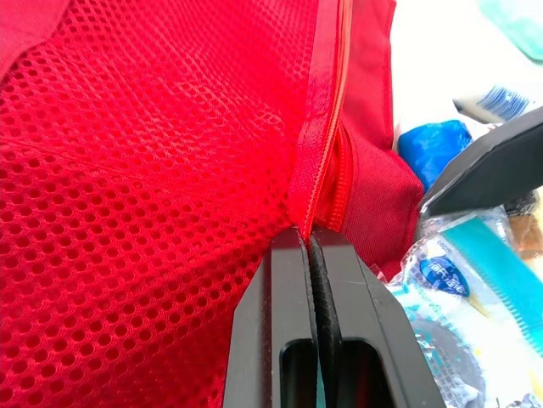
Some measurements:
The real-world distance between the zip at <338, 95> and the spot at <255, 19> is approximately 58 mm.
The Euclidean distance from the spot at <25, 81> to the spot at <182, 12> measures 70 mm.
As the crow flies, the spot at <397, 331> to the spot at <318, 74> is 91 mm.
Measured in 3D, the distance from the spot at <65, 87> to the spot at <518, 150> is 149 mm.
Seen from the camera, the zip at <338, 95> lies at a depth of 107 mm.
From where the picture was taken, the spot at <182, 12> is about 140 mm away.
